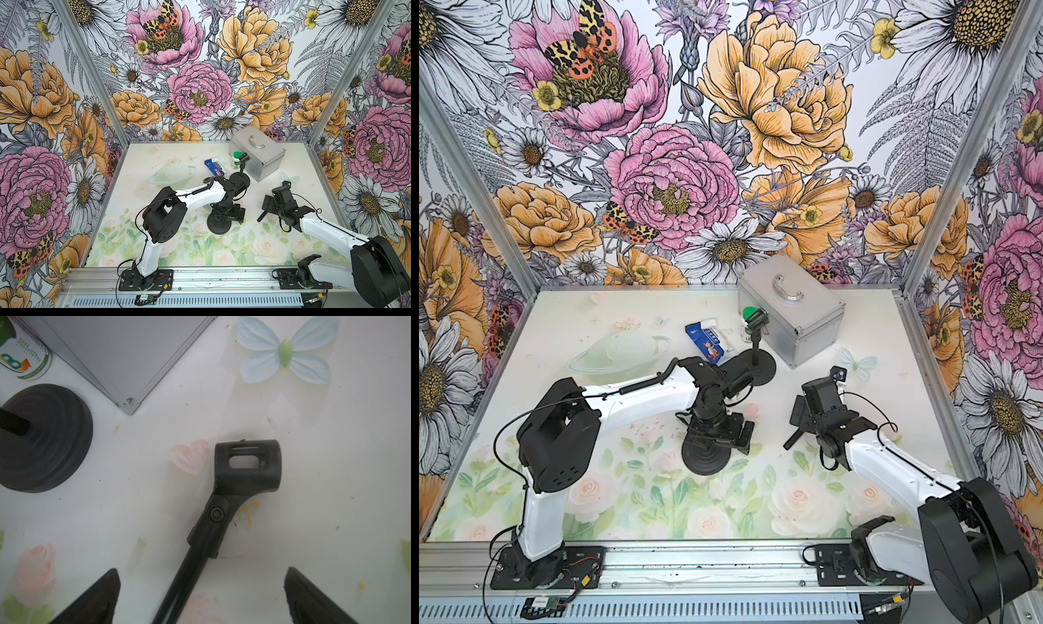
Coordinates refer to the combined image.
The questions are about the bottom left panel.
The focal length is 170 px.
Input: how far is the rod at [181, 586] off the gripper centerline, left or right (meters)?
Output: left 0.016
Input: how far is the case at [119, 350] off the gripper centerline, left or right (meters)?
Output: left 0.070
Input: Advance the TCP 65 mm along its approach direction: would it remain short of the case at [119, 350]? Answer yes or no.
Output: Yes
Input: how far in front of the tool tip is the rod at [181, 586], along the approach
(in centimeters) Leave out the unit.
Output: 1.7
